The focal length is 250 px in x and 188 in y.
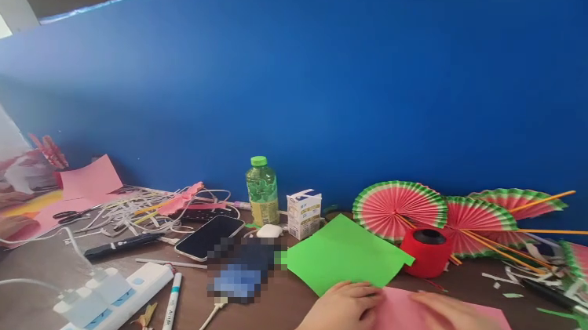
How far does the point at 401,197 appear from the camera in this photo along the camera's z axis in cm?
45.0

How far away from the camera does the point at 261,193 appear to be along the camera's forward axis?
0.495 meters

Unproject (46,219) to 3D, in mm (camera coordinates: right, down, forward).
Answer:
(-665, 191, 585)

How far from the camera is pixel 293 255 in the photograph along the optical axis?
41.7cm

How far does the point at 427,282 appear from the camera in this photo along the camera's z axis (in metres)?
0.388

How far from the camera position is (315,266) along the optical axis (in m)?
0.401

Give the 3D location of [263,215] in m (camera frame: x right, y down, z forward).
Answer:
(-0.066, 0.147, 0.524)

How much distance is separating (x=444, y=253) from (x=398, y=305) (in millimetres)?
123

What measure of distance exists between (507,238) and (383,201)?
0.206 m

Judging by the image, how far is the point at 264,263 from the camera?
1.446ft

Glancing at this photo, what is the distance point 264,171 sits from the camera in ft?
1.616

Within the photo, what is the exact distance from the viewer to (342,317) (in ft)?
0.939

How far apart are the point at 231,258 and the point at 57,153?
2.380 feet

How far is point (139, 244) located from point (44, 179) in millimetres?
661

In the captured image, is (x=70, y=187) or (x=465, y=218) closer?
(x=465, y=218)

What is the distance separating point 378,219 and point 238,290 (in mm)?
290

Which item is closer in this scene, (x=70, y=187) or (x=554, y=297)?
(x=554, y=297)

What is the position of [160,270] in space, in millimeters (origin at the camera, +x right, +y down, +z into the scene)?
(-223, 236, 374)

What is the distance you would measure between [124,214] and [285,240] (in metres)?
0.432

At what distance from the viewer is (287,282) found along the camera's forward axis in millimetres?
393
